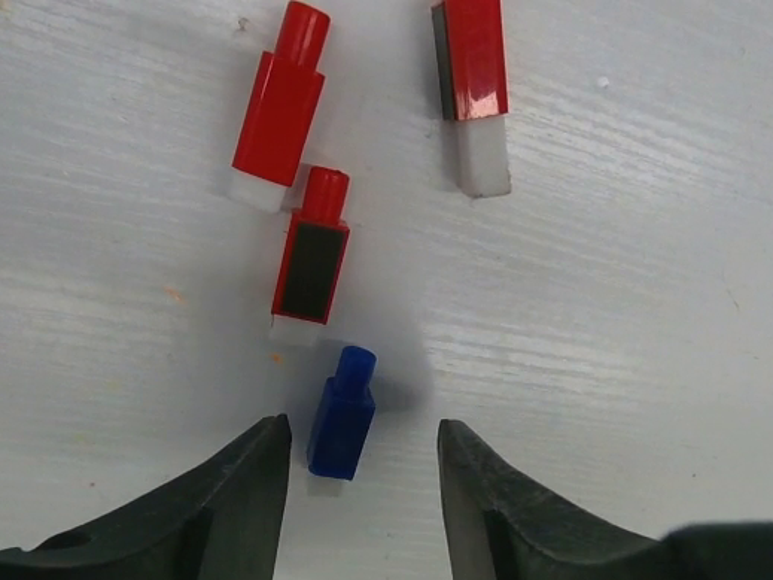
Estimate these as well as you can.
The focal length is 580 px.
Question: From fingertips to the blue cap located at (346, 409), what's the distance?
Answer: 0.9 centimeters

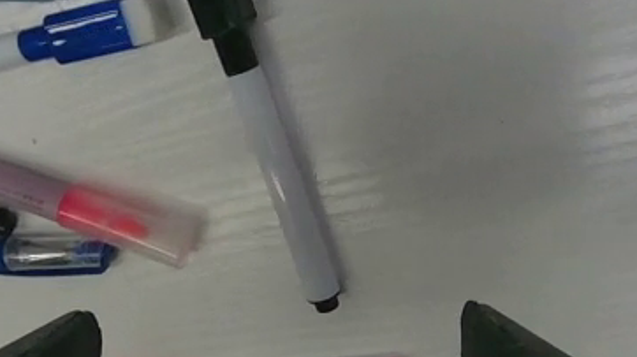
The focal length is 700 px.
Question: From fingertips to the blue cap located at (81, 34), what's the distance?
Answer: 8.9 centimeters

